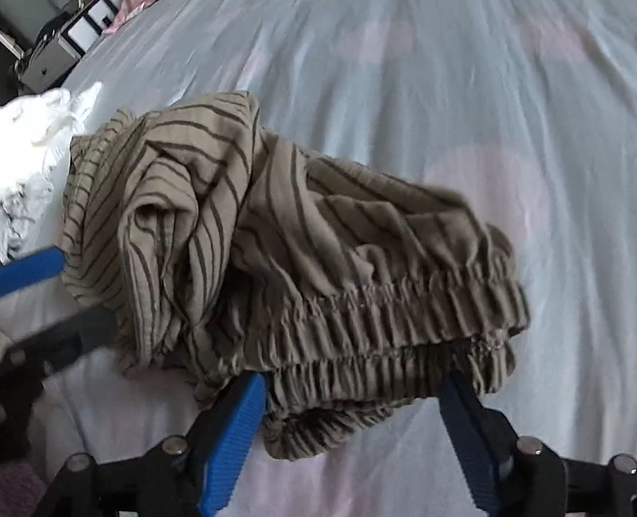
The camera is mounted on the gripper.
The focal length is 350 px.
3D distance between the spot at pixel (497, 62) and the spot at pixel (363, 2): 6.9 in
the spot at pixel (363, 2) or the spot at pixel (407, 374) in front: the spot at pixel (407, 374)
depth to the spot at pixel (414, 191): 5.1 in
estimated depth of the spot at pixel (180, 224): 5.4 in
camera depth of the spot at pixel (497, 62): 7.8 in
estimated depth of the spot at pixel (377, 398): 4.7 in
